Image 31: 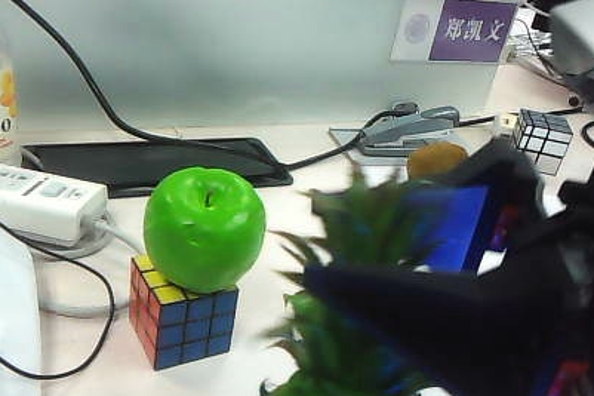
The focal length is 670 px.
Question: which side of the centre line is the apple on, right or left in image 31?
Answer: left

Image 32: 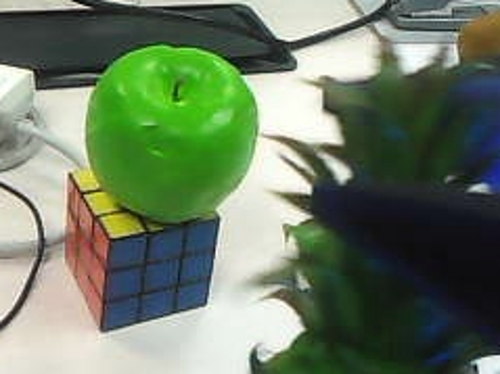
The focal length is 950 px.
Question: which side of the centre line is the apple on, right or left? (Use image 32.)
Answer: left

